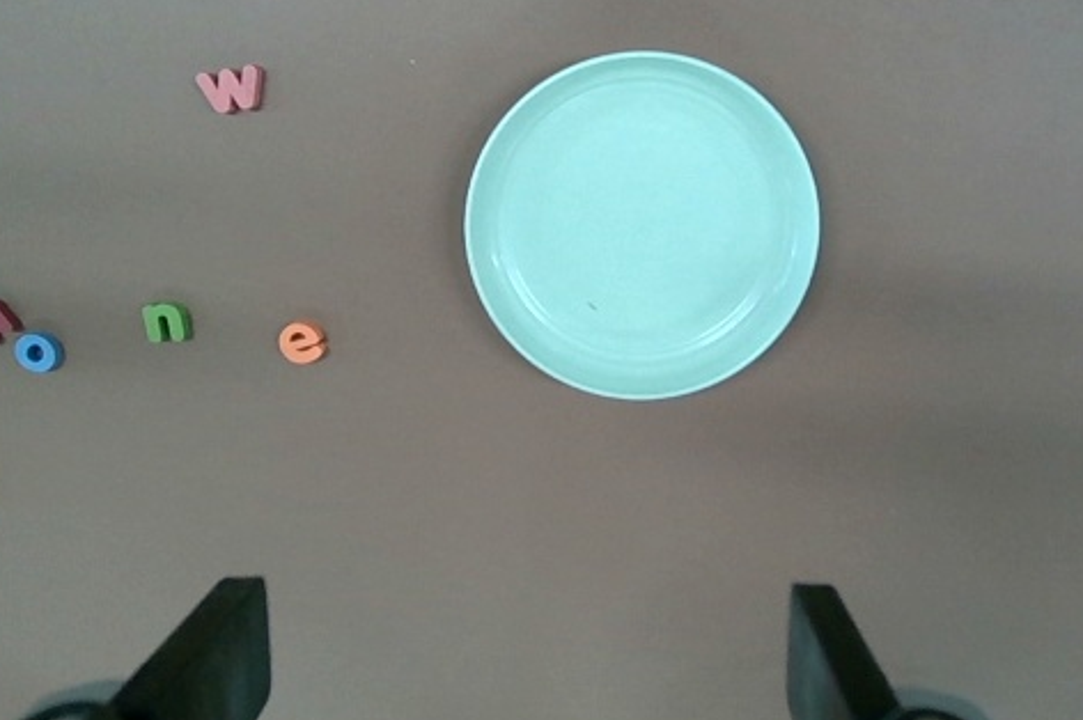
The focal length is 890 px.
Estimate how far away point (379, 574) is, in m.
0.586
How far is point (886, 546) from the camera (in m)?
0.569
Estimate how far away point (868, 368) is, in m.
0.539
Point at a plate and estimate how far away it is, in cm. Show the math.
Pixel: (643, 221)
Opposite edges: (466, 224), (817, 224)
Apparent size = 817 - 466 = 351 px
Real size ≈ 19.6 cm
Distance = focal length × real size / apparent size = 890 × 19.6 / 351 = 49.7 cm
